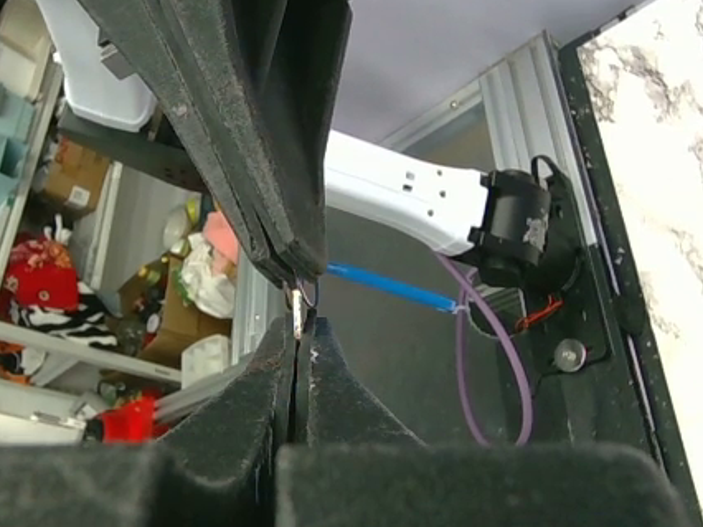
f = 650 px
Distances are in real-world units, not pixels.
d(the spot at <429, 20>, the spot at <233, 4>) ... 65.1 cm
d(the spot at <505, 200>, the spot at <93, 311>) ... 178.9 cm
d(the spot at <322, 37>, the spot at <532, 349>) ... 51.8 cm
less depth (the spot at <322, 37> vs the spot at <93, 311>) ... the spot at <322, 37>
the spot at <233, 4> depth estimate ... 13.1 cm
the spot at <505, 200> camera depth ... 52.9 cm
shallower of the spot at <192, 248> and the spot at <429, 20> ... the spot at <429, 20>
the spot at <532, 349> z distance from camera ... 62.6 cm
